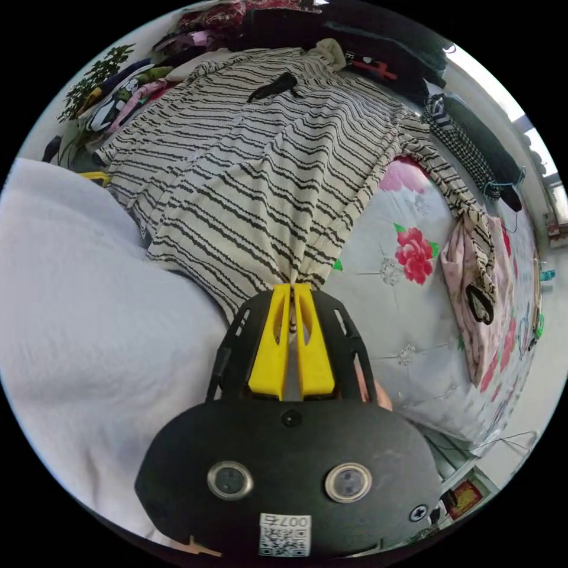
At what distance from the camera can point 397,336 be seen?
0.648 feet

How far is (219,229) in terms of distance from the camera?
0.185m

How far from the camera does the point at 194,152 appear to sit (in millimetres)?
193

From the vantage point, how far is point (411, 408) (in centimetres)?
20.4

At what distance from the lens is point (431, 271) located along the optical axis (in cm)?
20.1

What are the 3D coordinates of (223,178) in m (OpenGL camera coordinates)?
(-0.080, 0.145, -0.184)

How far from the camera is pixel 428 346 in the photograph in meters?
0.198

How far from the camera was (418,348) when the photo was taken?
19.8cm

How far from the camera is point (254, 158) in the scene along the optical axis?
0.191 metres

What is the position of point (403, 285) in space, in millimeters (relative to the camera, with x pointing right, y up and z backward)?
(171, 4, -200)

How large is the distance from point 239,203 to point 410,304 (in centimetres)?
27.1

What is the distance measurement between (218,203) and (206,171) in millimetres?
68

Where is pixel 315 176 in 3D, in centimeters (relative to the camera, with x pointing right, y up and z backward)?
(4.1, 14.4, -18.2)

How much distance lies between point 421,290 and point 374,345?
0.373 feet

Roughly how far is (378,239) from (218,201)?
218 millimetres

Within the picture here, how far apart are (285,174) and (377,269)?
0.574 ft

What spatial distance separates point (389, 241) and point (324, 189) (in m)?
0.114

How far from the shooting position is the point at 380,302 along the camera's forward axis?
0.199 meters
